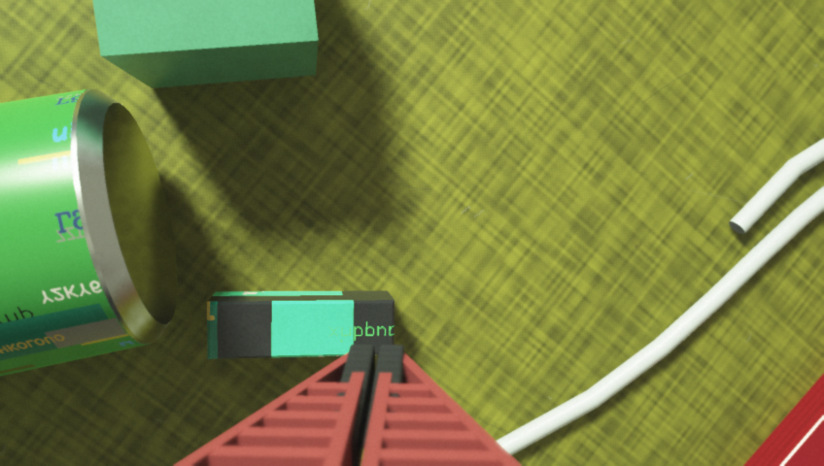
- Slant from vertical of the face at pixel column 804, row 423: 0 degrees
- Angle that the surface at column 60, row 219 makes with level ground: 2 degrees
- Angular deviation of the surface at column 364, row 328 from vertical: 90 degrees
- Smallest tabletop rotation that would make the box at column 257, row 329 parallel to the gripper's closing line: 1 degree
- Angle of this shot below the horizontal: 80 degrees
